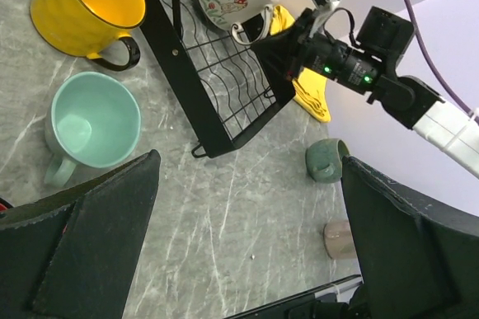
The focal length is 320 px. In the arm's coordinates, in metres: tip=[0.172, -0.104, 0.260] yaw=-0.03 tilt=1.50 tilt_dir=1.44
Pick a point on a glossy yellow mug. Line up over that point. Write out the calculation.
Glossy yellow mug: at (64, 16)
Spot straight below the gripper: (9, 232)
Offset right in the picture ≈ -0.050 m, ignoring height (the point only appears right of the landing spot because of the viewpoint)
Offset up in the picture ≈ 0.187 m
Picture right, in the arm's axes = (cos(yaw), sin(yaw)) = (cos(-0.03), sin(-0.03)) = (1.000, -0.030)
Picture up, in the arm's axes = (-sin(yaw), cos(yaw)) = (0.030, 1.000)
Move = offset right * picture right + offset up * picture up = -0.050 * (1.000, -0.030) + 0.187 * (0.030, 1.000) = (-0.044, 0.189) m
Target = tip + move = (0.172, -0.104) + (-0.044, 0.189) = (0.128, 0.085) m
Distance to move = sqrt((-0.044)^2 + 0.189^2) = 0.194 m
Already lined up (within 0.02 m)? 0.194 >= 0.02, so no
